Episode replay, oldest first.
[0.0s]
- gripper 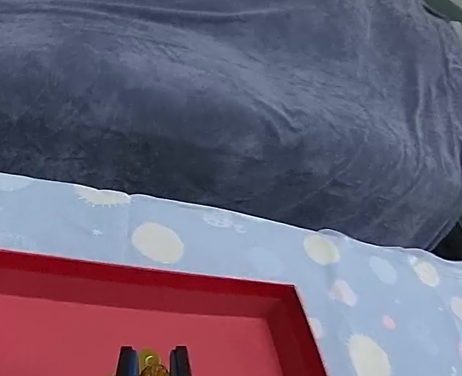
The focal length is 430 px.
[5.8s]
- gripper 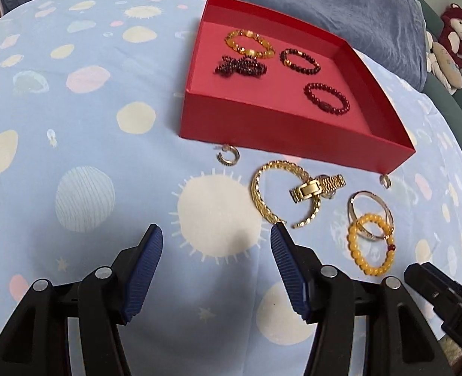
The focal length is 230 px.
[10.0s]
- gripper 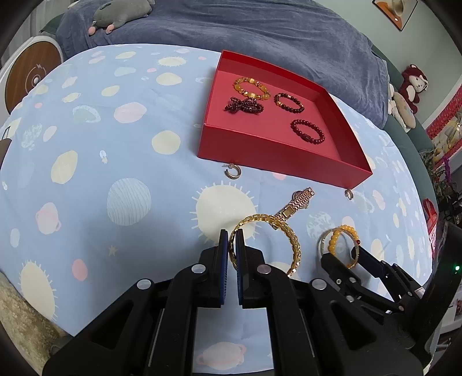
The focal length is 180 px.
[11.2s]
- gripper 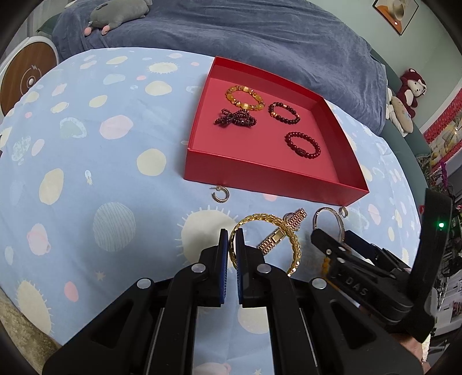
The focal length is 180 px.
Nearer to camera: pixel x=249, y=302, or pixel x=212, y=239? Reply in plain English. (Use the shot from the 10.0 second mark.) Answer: Pixel x=249, y=302 is in front.
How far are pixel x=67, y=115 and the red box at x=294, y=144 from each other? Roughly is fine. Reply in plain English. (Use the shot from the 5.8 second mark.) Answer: Roughly 20 centimetres in a straight line.
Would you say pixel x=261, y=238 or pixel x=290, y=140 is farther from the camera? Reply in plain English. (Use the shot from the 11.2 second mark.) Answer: It's pixel x=290, y=140.
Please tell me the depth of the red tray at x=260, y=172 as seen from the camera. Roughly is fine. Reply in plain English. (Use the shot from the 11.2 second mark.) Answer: It's roughly 17 centimetres from the lens.
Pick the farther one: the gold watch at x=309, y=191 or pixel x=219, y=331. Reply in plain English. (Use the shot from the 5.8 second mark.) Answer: The gold watch at x=309, y=191, by depth.
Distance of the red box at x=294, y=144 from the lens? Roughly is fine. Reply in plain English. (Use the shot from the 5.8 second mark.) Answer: It's roughly 18 centimetres from the lens.
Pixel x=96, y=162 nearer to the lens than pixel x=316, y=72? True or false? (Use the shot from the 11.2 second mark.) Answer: true
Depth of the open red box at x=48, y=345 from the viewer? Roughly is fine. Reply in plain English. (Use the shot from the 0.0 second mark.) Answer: Estimated at 26 centimetres.
